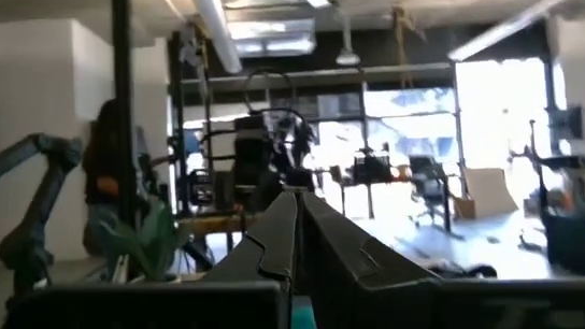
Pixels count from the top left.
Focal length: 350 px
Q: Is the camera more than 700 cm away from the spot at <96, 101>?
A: nope
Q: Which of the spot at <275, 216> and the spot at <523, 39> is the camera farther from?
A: spot at <523, 39>
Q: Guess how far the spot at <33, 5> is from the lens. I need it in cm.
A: 373
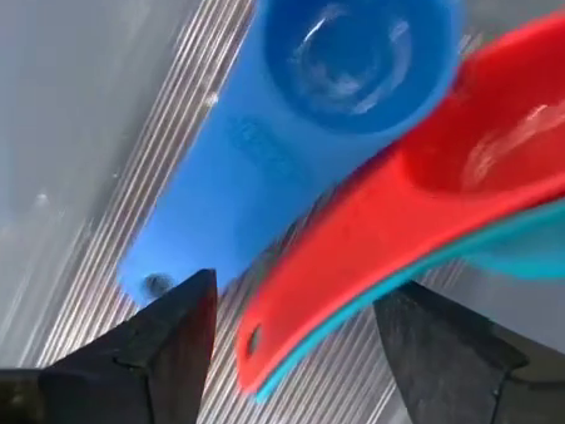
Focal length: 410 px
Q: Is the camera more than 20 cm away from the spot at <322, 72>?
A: nope
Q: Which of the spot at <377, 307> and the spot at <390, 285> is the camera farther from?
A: spot at <377, 307>
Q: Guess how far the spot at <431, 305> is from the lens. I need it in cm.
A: 8
